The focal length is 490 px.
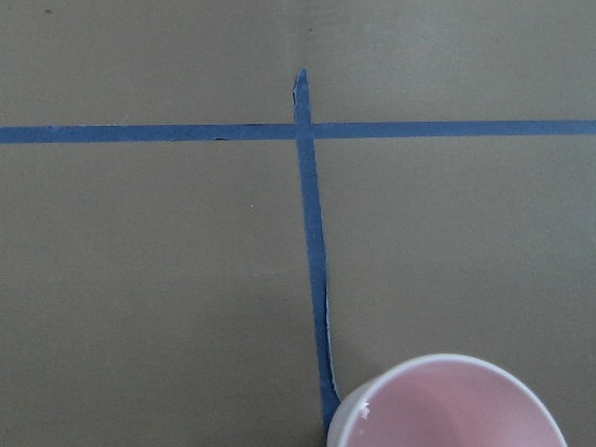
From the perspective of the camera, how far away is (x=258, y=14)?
30.1 centimetres

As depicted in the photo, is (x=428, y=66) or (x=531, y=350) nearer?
(x=531, y=350)

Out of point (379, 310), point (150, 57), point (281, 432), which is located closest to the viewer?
point (281, 432)

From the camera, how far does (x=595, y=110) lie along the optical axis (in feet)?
1.013

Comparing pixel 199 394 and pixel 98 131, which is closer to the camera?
pixel 199 394

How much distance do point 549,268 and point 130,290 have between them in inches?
8.85

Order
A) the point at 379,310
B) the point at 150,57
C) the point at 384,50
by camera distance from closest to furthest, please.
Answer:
the point at 379,310, the point at 150,57, the point at 384,50

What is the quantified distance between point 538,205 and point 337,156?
0.121 m

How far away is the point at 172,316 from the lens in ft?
0.782

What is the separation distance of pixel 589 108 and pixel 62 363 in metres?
0.336

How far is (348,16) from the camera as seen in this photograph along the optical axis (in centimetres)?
30.9

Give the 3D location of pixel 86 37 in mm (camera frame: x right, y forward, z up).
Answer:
(-122, 281, 107)

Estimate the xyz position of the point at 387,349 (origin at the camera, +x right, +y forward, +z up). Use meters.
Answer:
(0.045, 0.246, -0.064)

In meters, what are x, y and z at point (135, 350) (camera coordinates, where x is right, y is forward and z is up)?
(-0.077, 0.232, -0.060)

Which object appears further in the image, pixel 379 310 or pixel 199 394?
pixel 379 310

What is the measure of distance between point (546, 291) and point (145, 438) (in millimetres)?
219

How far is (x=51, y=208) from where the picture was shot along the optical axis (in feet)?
0.814

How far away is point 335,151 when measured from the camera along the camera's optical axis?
0.908 ft

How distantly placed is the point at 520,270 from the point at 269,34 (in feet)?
0.660

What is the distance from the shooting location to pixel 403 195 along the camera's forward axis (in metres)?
0.274

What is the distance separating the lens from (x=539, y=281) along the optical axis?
10.56 inches

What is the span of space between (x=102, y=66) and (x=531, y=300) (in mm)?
271

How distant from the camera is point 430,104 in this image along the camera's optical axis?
0.295 meters
